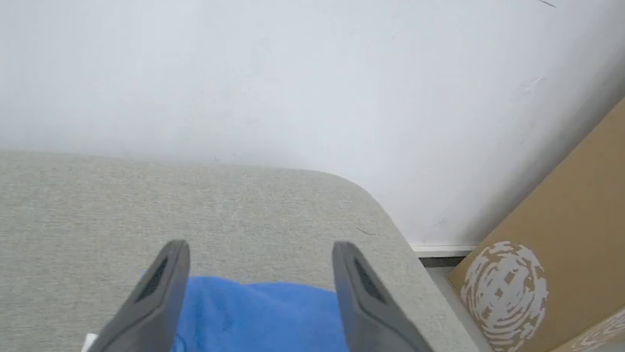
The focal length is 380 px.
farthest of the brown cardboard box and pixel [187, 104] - The brown cardboard box
